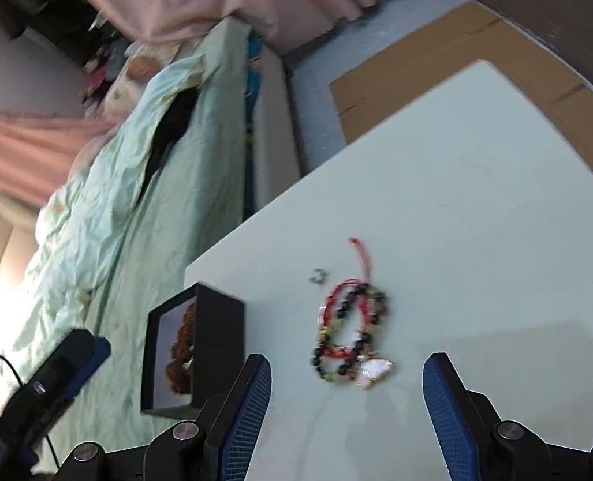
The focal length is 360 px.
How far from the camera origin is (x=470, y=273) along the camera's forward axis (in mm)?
206

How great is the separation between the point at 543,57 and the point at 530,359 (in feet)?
3.096

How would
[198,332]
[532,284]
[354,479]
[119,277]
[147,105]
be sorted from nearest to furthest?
[532,284], [354,479], [198,332], [119,277], [147,105]

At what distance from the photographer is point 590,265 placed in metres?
0.149

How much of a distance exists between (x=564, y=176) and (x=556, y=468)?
19.4 cm

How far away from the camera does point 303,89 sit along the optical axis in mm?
1465

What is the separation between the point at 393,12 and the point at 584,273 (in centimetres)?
157.1

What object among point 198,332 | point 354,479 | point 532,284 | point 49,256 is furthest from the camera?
point 49,256

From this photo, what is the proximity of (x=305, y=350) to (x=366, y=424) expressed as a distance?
0.272ft

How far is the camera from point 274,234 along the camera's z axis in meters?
0.368

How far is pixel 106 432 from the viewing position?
1.611 ft

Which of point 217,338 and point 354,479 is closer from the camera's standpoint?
point 354,479

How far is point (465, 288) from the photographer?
20.5 centimetres

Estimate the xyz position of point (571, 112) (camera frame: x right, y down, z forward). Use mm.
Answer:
(607, -315, 592)

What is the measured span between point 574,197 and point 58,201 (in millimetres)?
1742

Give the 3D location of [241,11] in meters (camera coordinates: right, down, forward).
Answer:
(-0.277, -1.026, 1.344)

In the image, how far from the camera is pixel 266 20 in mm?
1388

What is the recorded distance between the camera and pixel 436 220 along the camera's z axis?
24.1cm

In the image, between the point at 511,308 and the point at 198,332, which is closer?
the point at 511,308

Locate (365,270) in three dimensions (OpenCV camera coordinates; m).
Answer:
(0.052, 0.023, 0.268)

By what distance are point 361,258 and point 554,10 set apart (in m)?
0.814

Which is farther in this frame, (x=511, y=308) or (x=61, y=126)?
(x=61, y=126)

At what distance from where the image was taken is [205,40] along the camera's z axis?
130.9cm
